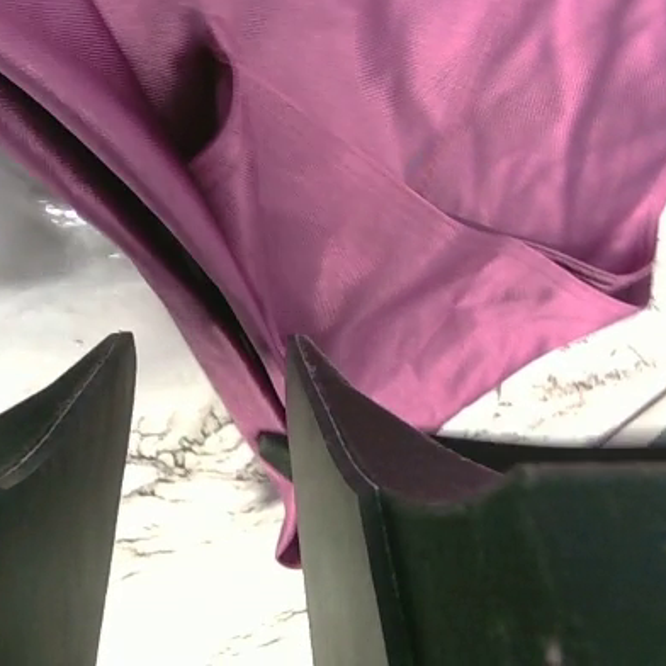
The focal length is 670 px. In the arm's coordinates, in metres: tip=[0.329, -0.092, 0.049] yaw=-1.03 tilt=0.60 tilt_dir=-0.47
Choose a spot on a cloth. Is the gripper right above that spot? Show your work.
Cloth: pixel (381, 104)
Spot straight below the gripper: (164, 297)
Error right in the picture ~ 0.070 m
Error up in the picture ~ 0.036 m
Picture right, in the arm's axes = (cos(yaw), sin(yaw)) = (cos(-1.03), sin(-1.03)) = (0.515, -0.857)
Picture up, in the arm's axes = (-sin(yaw), cos(yaw)) = (0.857, 0.515)
Move = error right * picture right + error up * picture up = 0.070 * (0.515, -0.857) + 0.036 * (0.857, 0.515) = (0.067, -0.041) m
Goal = tip + move = (0.329, -0.092) + (0.067, -0.041) = (0.396, -0.133) m
Distance to move = sqrt(0.067**2 + (-0.041)**2) = 0.079 m
Lined up (within 0.02 m)? 0.079 >= 0.02, so no
